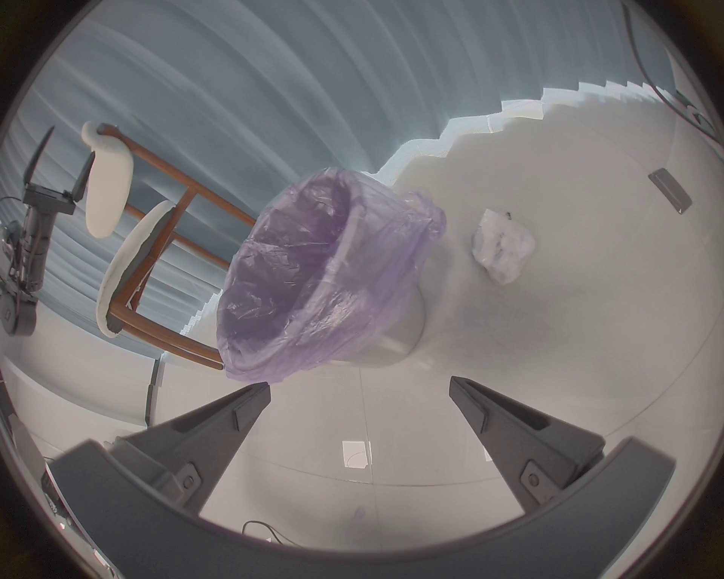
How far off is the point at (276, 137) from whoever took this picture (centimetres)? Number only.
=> 42.7
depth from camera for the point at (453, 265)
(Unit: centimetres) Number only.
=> 32.6
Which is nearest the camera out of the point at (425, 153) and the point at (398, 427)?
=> point at (398, 427)
